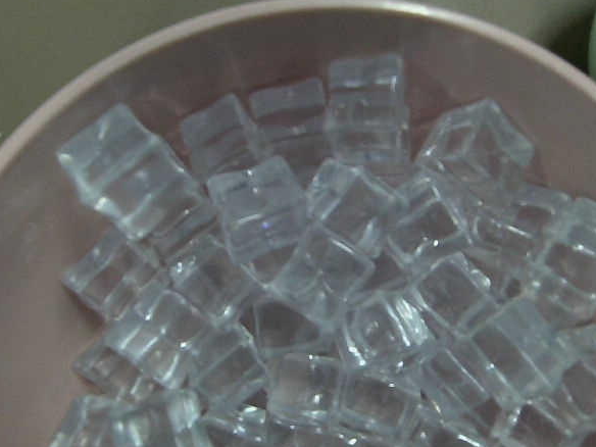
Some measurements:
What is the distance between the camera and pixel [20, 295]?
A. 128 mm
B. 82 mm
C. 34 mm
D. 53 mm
A
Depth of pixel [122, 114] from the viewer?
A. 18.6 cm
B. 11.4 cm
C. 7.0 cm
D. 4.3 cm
B
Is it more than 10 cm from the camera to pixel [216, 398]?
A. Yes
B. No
A
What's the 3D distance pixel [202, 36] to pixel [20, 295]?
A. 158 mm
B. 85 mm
B
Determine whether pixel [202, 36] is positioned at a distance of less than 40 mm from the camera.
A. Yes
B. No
B
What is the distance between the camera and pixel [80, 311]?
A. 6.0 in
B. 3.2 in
A
